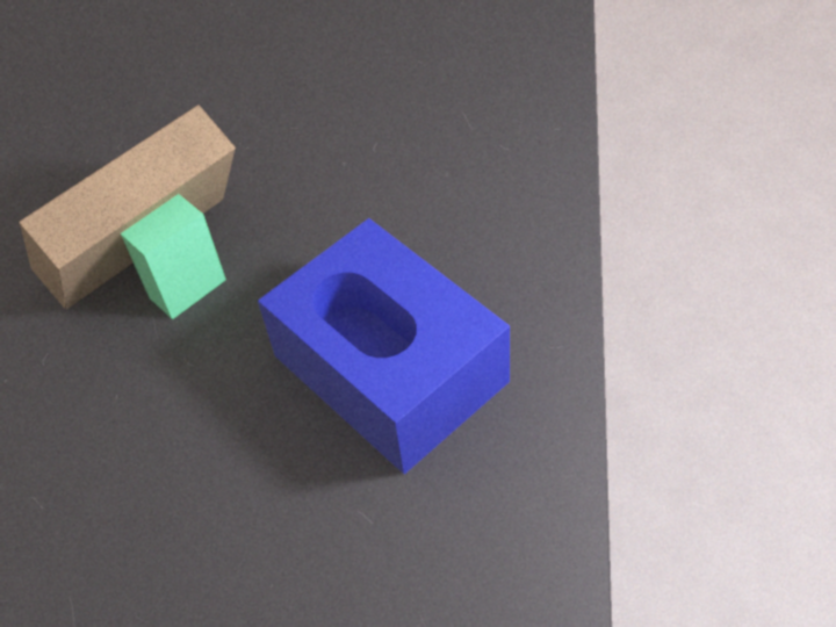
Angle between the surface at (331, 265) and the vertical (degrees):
90°
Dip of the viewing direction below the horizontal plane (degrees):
53°
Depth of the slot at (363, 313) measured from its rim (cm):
4.2cm
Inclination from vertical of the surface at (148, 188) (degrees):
62°
